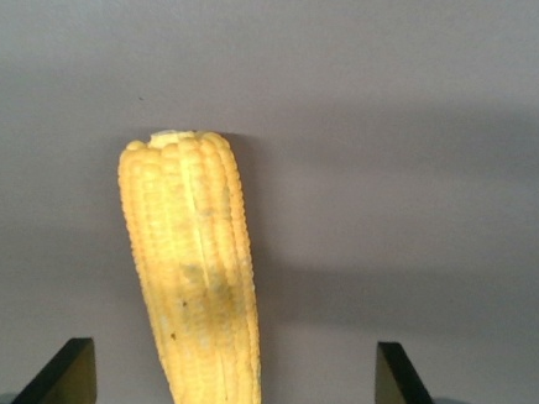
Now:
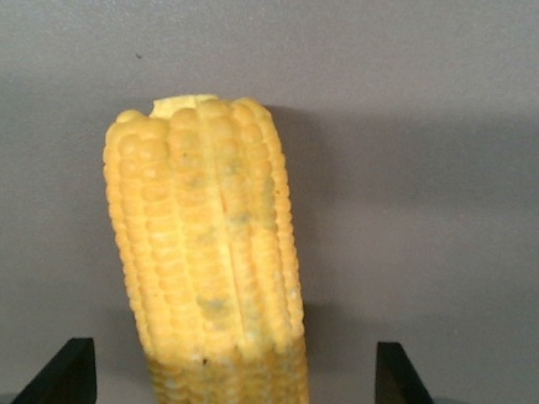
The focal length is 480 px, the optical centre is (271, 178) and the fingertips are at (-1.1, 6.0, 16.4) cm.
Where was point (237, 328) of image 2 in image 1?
[205, 283]
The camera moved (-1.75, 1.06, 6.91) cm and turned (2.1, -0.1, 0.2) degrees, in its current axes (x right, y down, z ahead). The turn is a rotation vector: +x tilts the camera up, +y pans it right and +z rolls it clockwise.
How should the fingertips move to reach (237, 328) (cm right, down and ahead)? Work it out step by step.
In image 1: (205, 283)
Lens distortion: small
Corrected for the turn = (205, 283) rotated by (-2.1, 0.1, -0.2) degrees = (206, 302)
Disparity in x = 206 - 237 = -31 px
Pixels from centre = 206 - 271 = -65 px
Depth = (focal length * move right - pixels from centre * move ahead) / disparity = (480 * (-1.75) - (-65) * 6.91) / (-31) = (-840 - (-449.15)) / (-31) = -390.85 / (-31) = 12.6 cm
Right of the camera = (x - centre x) * depth / focal length = (237 - 271) * 12.6 / 480 = -0.9 cm
Down from the camera = (y - centre y) * depth / focal length = (328 - 178) * 12.6 / 480 = 3.9 cm
Offset = (right, down, depth) - fingertips = (-0.9, 3.9, 12.6) - (-1.1, 6.0, 16.4) = (0.2, -2.1, -3.8) cm
Between the fingers? no
